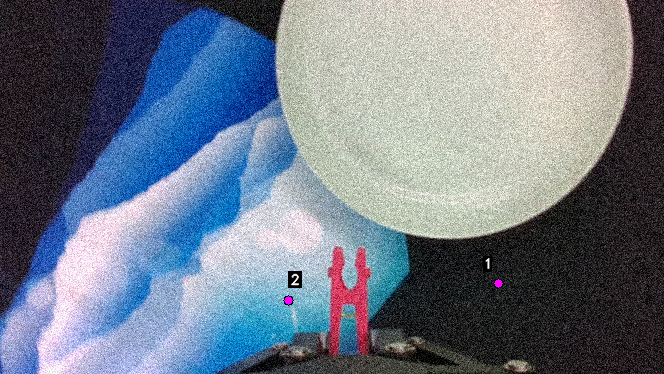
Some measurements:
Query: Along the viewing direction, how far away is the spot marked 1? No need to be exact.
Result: around 384 millimetres
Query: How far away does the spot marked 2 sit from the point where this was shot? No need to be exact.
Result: around 385 millimetres
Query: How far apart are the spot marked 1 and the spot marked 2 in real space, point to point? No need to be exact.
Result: around 142 millimetres
